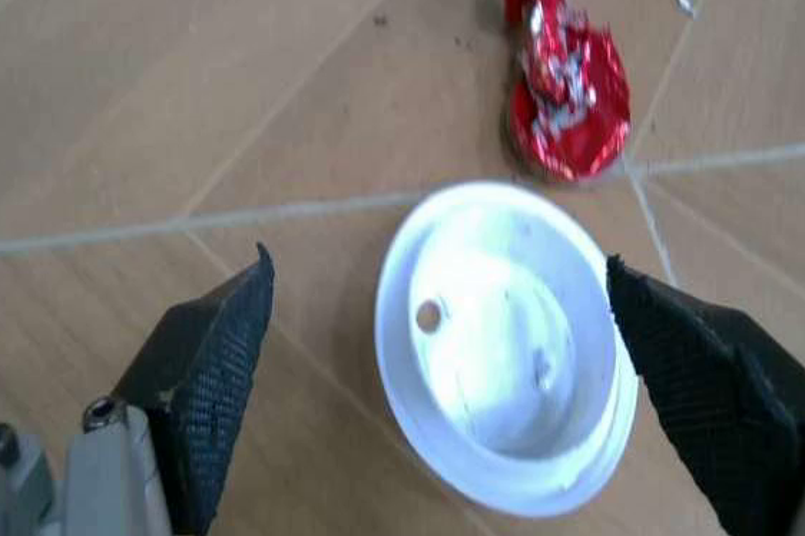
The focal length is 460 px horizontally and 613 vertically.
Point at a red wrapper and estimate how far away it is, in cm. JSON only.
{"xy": [569, 108], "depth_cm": 21.9}
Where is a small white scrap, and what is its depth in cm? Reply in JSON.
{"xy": [683, 0], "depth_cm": 28.3}
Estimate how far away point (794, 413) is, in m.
0.075
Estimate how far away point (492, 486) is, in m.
0.166
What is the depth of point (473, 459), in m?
0.167
